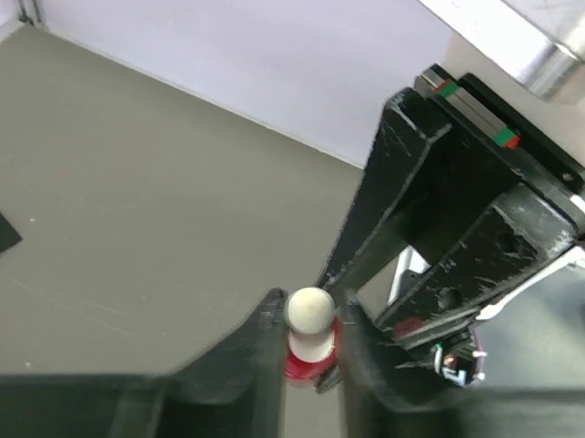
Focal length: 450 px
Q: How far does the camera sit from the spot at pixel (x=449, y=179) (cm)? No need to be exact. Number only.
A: 15
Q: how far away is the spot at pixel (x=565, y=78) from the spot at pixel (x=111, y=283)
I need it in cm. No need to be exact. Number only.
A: 56
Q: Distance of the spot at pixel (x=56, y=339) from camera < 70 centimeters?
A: yes
